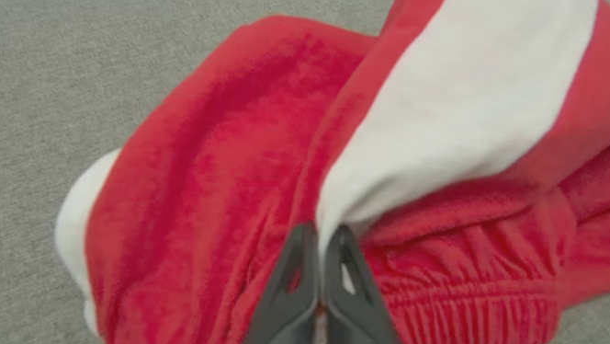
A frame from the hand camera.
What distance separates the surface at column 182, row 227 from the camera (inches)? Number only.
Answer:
4.6
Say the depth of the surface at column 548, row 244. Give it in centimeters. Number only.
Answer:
10.9
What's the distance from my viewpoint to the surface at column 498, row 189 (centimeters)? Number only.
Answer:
10.6
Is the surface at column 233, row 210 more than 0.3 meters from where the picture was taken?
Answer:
no
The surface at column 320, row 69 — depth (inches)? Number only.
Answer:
5.6
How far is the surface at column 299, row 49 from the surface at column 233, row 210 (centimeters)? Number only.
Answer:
5.5
